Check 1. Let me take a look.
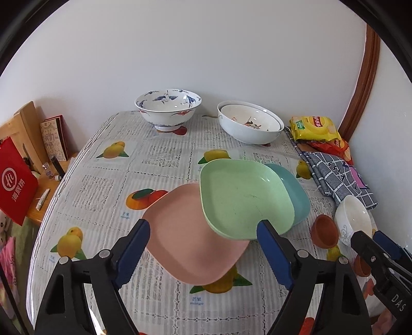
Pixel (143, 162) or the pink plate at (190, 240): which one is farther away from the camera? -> Pixel (143, 162)
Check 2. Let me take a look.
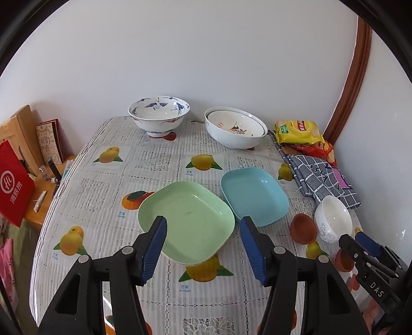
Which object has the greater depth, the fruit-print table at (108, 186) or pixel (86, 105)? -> Pixel (86, 105)
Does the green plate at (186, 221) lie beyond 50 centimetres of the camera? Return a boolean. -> False
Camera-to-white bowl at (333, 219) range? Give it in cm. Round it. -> 29 centimetres
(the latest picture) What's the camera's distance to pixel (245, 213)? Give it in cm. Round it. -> 30 centimetres
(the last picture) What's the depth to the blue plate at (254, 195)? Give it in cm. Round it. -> 34 centimetres
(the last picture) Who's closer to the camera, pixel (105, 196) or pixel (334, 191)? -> Pixel (105, 196)
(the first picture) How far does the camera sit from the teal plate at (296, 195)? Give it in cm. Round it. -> 28 centimetres
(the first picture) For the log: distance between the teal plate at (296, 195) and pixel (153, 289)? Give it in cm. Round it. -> 30 centimetres
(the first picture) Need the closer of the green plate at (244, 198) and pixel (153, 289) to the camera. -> Pixel (153, 289)
